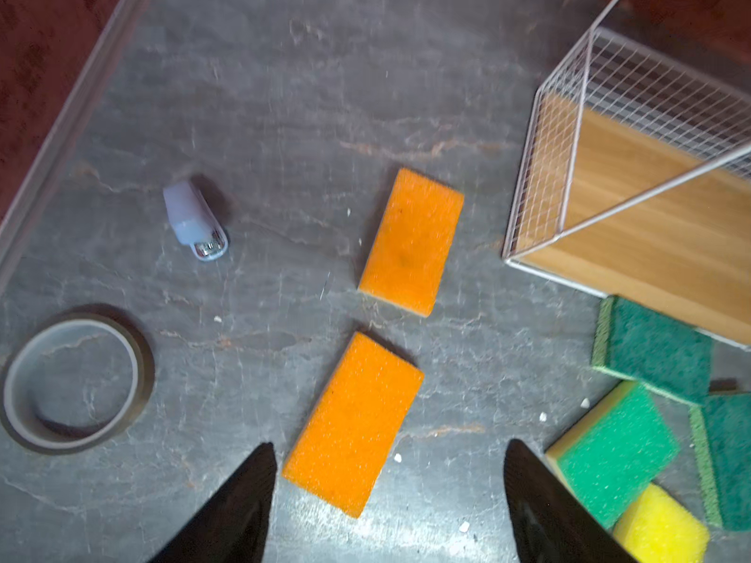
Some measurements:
**Taking max over x of the image's centre point and the rectangular green sponge @ (741, 490), which would be picked, the centre or the object?
A) the centre
B) the object**
B)

**Which object has less sideways clearance from the picture's right border, the orange sponge @ (341, 451) or the yellow sponge @ (659, 532)?
A) the yellow sponge
B) the orange sponge**
A)

**If the gripper were lined up over the rectangular green sponge @ (741, 490) but meant to reach the orange sponge @ (341, 451), which way should it shift in the image, left or right?
A) left
B) right**
A)

